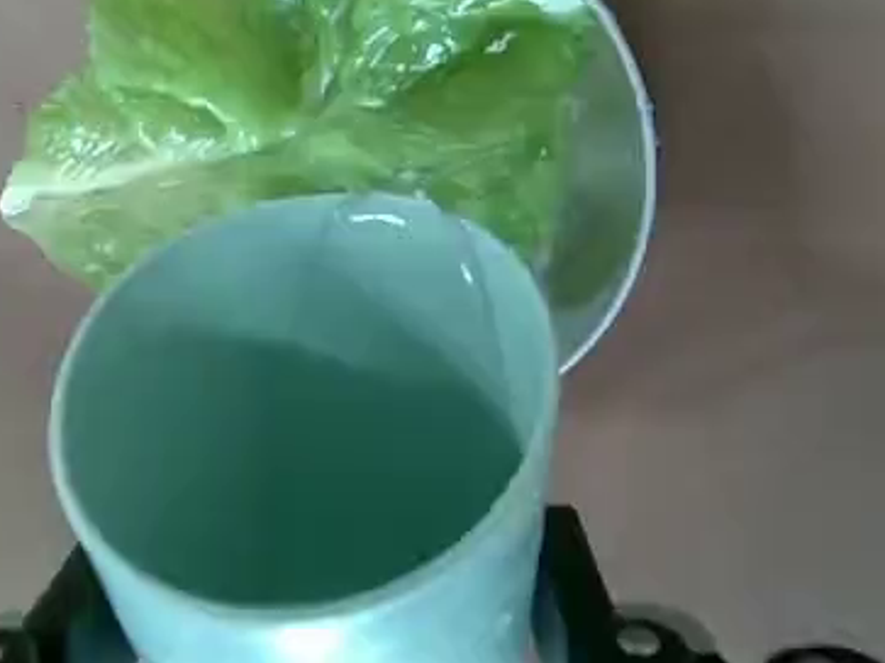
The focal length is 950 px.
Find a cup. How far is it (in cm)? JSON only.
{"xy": [303, 408], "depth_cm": 16.6}
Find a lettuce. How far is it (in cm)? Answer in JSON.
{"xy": [352, 10], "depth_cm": 20.9}
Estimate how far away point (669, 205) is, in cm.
23.4
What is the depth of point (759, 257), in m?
0.226
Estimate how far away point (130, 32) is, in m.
0.208
